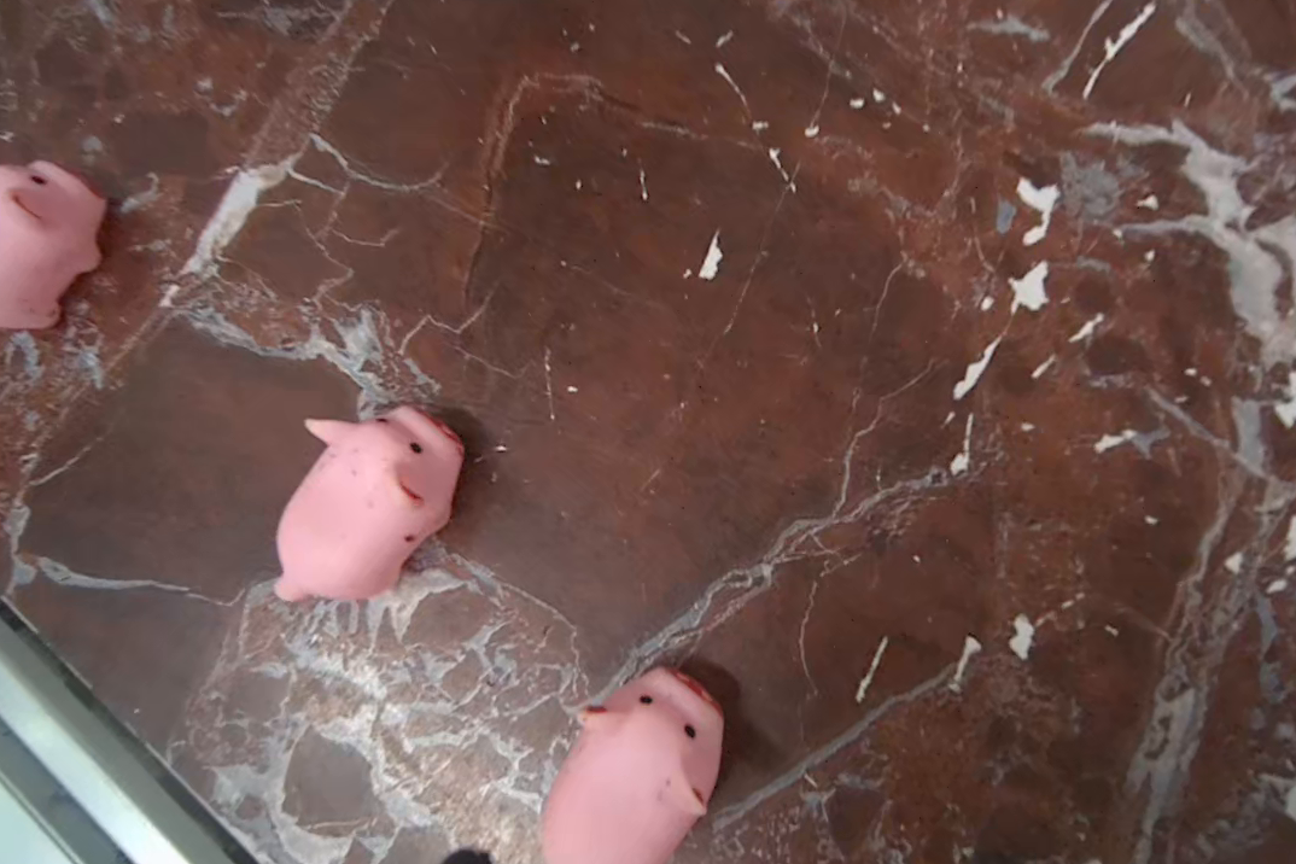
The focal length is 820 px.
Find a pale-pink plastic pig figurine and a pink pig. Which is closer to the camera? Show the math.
Pale-pink plastic pig figurine: pixel (11, 245), depth: about 21.5 cm
Pink pig: pixel (373, 496), depth: about 18.8 cm
Depths: 18.8 < 21.5
Closer to the camera: pink pig
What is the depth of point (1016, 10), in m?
0.228
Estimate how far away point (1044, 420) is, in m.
0.203
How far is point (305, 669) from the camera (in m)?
0.207
